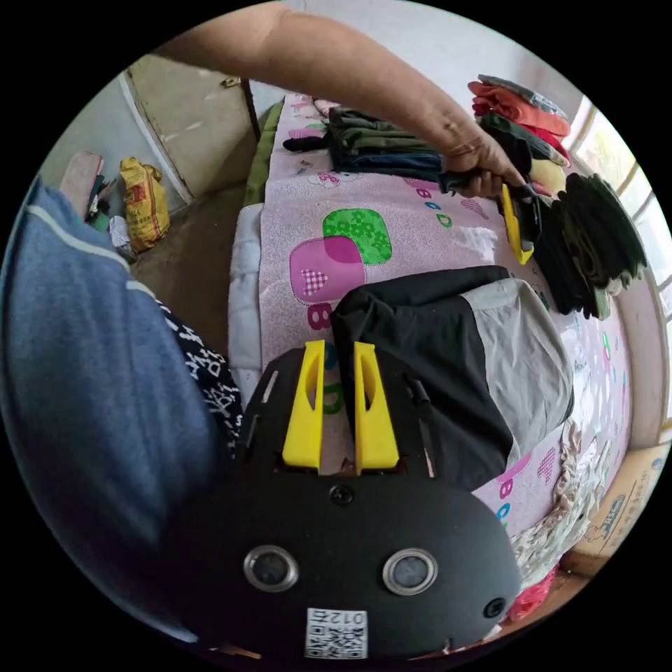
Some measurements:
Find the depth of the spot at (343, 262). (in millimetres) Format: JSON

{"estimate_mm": 384}

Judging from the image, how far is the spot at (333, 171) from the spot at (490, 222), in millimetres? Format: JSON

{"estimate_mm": 541}

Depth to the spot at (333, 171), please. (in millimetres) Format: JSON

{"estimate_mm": 471}

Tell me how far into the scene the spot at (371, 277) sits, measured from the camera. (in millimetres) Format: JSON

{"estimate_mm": 380}

